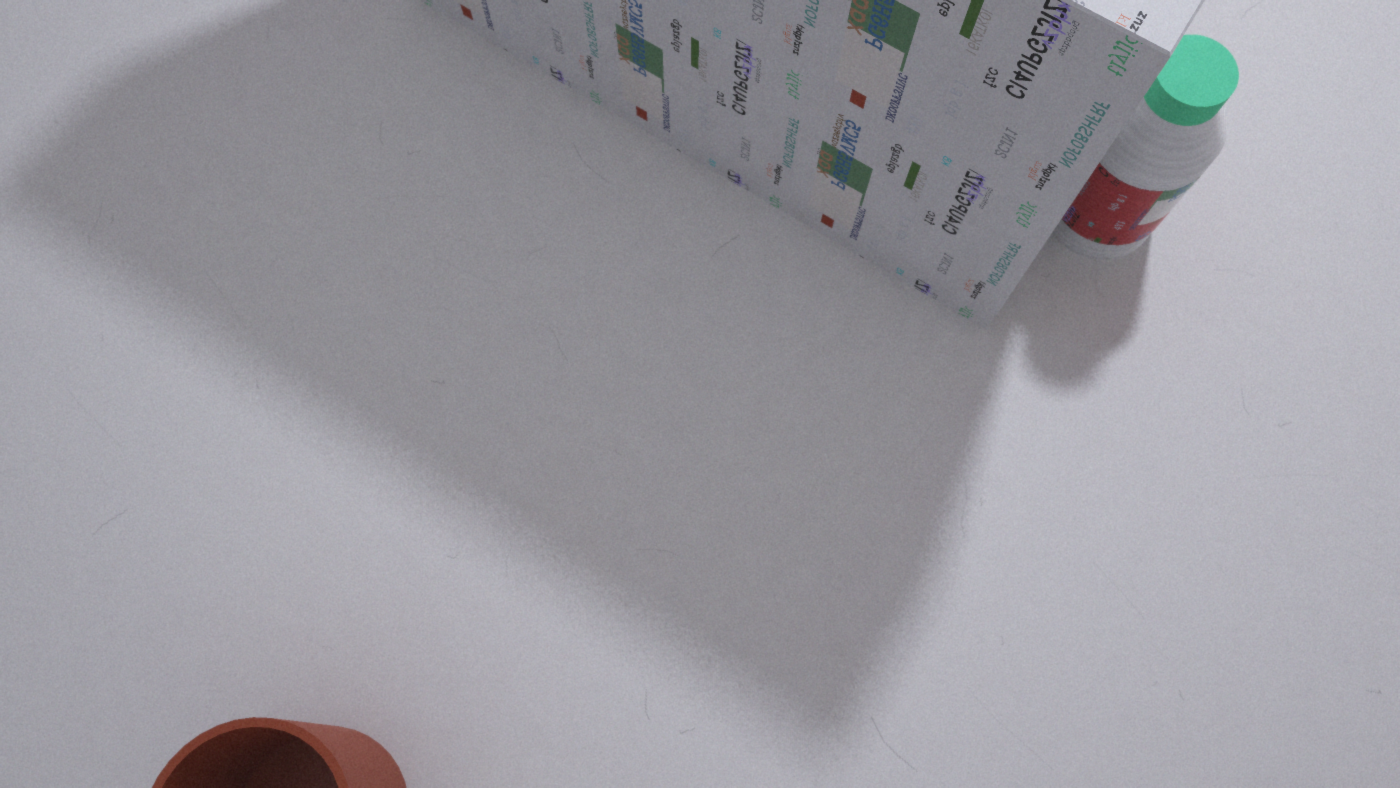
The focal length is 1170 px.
* **distance camera to the bottle located at <1155, 153>:** 437 mm.
* **the spot at <1189, 140> distance from lens:** 432 mm.
* **range delta the spot at <70, 313> minus the spot at <811, 10>:** 119 mm.
* **the spot at <589, 363> ↔ the bottle located at <1155, 153> distance:** 238 mm.
* **the spot at <1189, 140> ↔ the spot at <811, 10> distance:** 156 mm.
* **depth reading for the spot at <48, 117>:** 531 mm.
* **the spot at <48, 117>–the spot at <70, 313> distance:** 99 mm.
